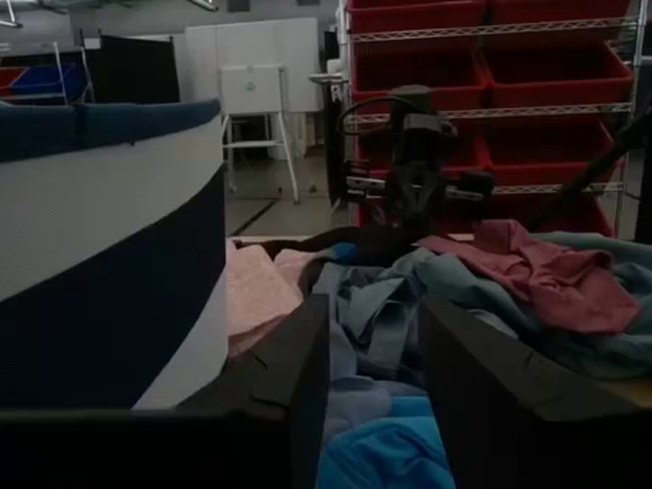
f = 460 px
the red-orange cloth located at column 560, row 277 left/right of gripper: Right.
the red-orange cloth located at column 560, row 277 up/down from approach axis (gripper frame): 13.1 cm down.
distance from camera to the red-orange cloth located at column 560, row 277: 43.9 cm.
